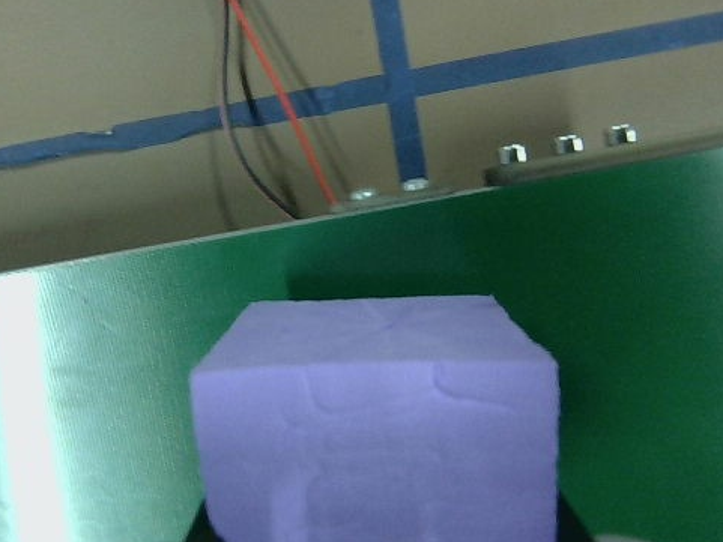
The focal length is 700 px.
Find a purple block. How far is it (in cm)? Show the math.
Pixel: (378, 433)
Opposite edges: (200, 451), (556, 451)
Size in the image = 556 - 200 = 356 px
True size ~ 6.3 cm
Distance = focal length * true size / size in the image = 700 * 6.3 / 356 = 12.4 cm
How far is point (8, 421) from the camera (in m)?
0.197
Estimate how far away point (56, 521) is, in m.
0.198
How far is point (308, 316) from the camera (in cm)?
15.8
